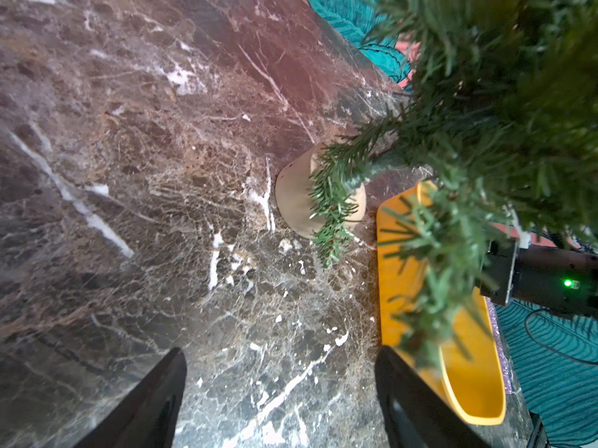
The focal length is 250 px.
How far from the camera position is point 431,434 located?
0.066 m

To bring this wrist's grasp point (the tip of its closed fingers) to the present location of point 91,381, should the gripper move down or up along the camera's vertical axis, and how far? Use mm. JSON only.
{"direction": "down", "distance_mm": 26}

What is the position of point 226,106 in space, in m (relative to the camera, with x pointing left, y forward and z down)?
(0.067, 0.223, -0.101)

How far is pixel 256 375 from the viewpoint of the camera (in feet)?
0.587

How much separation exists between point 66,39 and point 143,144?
7.5 cm

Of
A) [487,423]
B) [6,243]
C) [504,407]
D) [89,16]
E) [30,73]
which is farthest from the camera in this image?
[504,407]

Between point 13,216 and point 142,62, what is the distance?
0.131 metres

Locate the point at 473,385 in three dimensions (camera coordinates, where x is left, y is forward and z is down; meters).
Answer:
(-0.208, 0.326, 0.182)

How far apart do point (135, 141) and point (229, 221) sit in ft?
0.271

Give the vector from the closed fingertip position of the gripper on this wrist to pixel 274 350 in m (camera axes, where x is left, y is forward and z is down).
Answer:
(0.012, 0.098, 0.043)

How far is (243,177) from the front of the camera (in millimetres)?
216

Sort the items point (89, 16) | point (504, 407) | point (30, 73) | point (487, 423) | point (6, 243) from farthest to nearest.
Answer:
point (504, 407)
point (487, 423)
point (89, 16)
point (30, 73)
point (6, 243)

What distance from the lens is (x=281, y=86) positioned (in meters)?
0.289

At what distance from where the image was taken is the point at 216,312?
0.559ft

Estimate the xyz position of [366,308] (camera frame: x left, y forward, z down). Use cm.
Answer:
(-7.2, 28.7, 8.7)

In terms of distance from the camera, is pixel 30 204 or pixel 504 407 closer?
pixel 30 204

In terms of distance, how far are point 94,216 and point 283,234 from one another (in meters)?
0.140

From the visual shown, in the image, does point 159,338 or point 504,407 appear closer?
point 159,338

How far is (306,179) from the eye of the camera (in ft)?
0.691

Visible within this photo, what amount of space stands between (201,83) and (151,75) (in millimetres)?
41

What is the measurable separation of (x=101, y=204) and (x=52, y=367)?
3.13 inches

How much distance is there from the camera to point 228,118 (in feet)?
0.728

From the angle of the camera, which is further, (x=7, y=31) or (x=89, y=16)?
(x=89, y=16)

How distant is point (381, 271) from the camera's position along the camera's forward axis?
12.41 inches

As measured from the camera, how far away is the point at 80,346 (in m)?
0.118

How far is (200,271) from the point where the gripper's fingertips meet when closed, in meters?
0.096

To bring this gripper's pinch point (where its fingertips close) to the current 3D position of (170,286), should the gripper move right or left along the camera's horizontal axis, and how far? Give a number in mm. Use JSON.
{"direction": "left", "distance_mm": 74}
